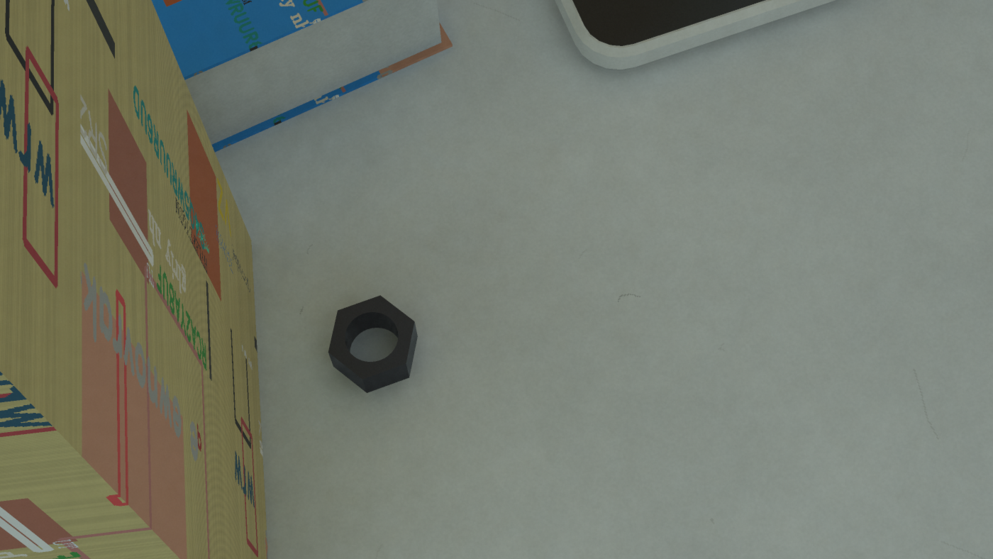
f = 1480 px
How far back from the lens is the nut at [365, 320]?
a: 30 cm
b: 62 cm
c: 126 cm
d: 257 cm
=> a: 30 cm
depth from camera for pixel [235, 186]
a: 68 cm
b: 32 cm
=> b: 32 cm
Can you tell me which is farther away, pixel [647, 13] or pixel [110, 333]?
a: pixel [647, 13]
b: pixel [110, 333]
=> a: pixel [647, 13]
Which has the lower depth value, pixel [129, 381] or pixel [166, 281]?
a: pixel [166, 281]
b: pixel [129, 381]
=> b: pixel [129, 381]
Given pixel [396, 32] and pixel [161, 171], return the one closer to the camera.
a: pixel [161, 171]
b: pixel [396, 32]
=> a: pixel [161, 171]
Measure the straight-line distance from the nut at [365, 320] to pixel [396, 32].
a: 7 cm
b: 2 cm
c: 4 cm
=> a: 7 cm
